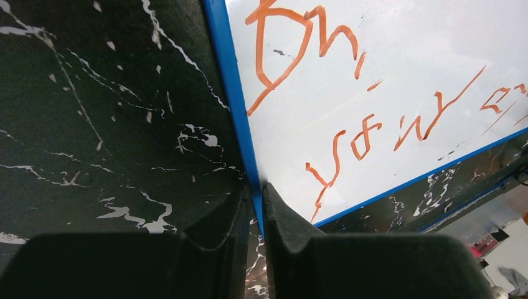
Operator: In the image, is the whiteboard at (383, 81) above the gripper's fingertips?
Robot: yes
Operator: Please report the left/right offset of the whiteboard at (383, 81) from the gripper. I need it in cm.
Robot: right by 6.4 cm
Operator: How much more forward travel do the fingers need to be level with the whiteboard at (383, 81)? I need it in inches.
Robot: ~1.1 in
